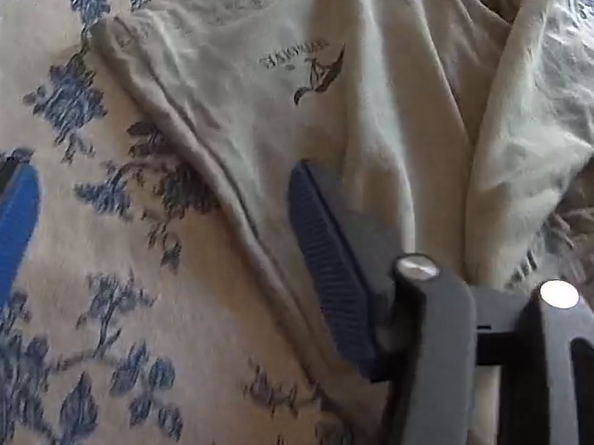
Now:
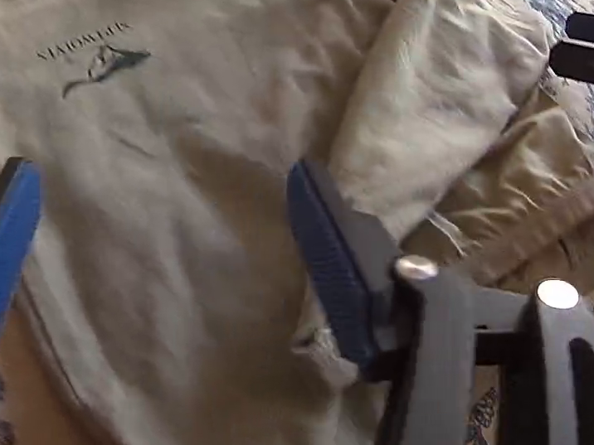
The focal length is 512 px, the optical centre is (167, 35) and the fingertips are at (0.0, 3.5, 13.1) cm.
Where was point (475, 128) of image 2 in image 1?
[586, 132]
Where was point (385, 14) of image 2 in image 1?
[504, 29]
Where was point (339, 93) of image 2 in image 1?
[468, 99]
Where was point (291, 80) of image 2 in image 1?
[426, 88]
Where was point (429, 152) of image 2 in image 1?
[551, 152]
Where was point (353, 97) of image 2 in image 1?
[490, 100]
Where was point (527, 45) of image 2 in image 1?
out of view
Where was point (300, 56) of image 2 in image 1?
[432, 66]
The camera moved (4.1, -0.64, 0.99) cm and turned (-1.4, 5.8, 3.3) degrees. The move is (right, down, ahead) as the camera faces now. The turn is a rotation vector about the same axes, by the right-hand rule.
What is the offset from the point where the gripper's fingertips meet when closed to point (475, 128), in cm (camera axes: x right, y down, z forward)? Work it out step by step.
In image 1: (586, 132)
Lens distortion: too large to triangulate
Depth ≈ 16.5 cm
Right of the camera ≈ 11.6 cm
Down from the camera ≈ 3.5 cm
From the fingertips = (right, down, depth) - fingertips = (11.6, 3.5, 16.5) - (0.0, 3.5, 13.1) = (11.6, 0.0, 3.4) cm
If I closed now, would that point be between the fingertips? no
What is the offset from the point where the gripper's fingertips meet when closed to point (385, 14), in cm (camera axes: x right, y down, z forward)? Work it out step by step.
In image 1: (504, 29)
Lens distortion: too large to triangulate
Depth ≈ 21.7 cm
Right of the camera ≈ 9.9 cm
Down from the camera ≈ -1.0 cm
From the fingertips = (right, down, depth) - fingertips = (9.9, -1.0, 21.7) - (0.0, 3.5, 13.1) = (9.9, -4.5, 8.6) cm
If I closed now, would that point be between the fingertips? no
